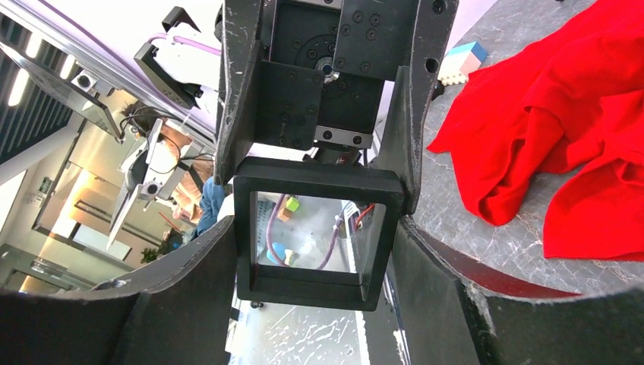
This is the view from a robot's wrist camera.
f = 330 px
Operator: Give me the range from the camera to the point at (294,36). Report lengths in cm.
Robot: 19.2 centimetres
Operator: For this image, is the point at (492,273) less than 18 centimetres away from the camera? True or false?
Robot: true
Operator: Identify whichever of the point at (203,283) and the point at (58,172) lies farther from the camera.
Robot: the point at (58,172)
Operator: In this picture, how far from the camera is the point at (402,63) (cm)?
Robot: 18.4 centimetres
